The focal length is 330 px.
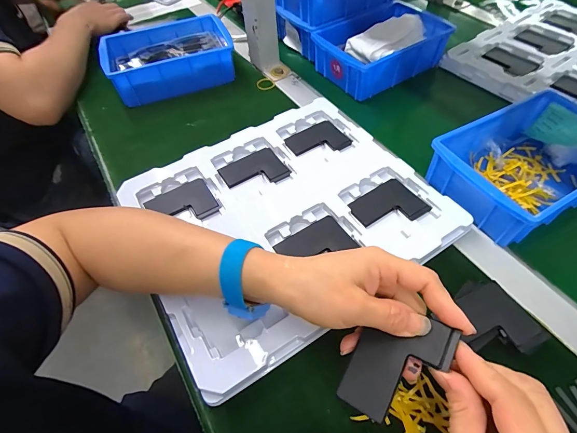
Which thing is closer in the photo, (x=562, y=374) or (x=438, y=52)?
(x=562, y=374)

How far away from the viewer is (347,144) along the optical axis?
44.8cm

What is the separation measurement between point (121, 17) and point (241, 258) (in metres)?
0.671

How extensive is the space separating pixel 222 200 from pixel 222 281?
15.7 cm

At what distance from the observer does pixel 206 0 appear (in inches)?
32.13

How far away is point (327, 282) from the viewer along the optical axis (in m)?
0.224

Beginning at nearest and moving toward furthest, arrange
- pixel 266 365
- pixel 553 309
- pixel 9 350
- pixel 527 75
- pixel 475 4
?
pixel 9 350 → pixel 266 365 → pixel 553 309 → pixel 527 75 → pixel 475 4

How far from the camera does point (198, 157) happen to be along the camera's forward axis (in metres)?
0.427

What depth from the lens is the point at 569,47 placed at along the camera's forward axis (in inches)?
22.07

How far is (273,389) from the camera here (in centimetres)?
28.1

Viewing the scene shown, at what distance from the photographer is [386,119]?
0.642 meters

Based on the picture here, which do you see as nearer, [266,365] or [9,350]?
[9,350]

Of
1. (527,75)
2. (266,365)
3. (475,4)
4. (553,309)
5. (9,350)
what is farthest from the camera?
(475,4)

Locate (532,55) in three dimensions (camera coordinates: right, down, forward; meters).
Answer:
(0.419, -0.275, 0.558)

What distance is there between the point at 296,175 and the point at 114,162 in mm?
264

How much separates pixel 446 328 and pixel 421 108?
0.494 meters

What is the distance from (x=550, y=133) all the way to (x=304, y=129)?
0.321 meters

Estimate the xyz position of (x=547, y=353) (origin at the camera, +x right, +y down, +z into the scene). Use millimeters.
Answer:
(229, 121, 288)

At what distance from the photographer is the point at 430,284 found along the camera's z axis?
0.725 feet

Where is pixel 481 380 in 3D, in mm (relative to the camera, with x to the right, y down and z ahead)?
(113, 96, 191)

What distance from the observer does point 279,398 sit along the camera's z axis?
0.277 meters

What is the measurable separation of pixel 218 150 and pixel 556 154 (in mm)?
432

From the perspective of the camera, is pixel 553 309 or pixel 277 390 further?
pixel 553 309
